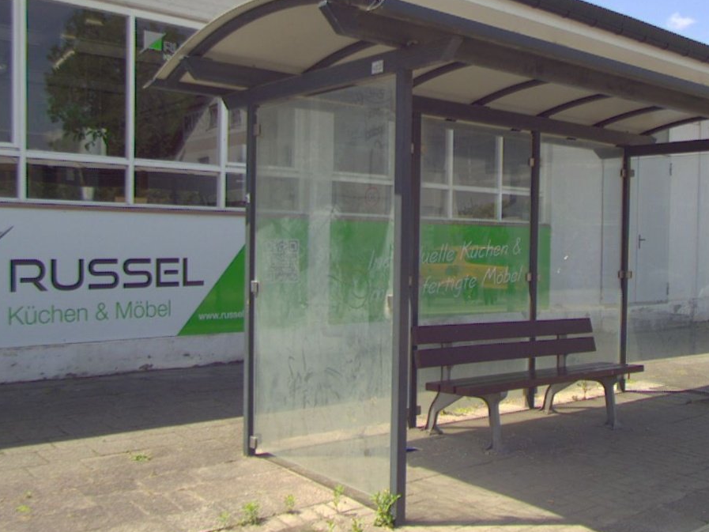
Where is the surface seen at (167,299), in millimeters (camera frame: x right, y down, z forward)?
(-1910, 329, 8082)

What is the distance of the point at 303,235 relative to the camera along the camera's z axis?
358 inches

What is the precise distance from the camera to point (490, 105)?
238 inches

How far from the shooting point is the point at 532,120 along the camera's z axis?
21.0 ft

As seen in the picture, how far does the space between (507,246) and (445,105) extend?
590 cm

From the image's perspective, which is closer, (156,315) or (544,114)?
(544,114)

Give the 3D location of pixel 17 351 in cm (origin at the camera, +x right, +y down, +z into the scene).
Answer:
(-304, 74, 720)

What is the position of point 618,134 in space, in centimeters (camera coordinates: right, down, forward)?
(240, -115, 705)

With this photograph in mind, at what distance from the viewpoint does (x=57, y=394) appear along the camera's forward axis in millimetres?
6699

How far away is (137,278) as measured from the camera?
25.9 ft

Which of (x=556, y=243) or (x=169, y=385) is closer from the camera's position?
(x=169, y=385)

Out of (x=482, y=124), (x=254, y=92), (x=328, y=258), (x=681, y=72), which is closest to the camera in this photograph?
(x=681, y=72)

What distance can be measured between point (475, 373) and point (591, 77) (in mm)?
4007

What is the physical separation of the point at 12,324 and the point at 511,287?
22.5ft

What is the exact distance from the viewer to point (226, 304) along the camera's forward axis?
8.49 metres

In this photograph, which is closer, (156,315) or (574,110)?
(574,110)

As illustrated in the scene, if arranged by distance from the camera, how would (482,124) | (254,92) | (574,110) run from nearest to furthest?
(254,92) < (482,124) < (574,110)

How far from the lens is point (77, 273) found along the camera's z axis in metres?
7.53

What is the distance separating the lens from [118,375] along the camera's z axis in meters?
7.61

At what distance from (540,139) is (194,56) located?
3116 millimetres

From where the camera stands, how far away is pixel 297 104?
451 cm

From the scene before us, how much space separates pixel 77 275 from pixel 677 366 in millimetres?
6451

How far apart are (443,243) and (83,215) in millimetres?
4777
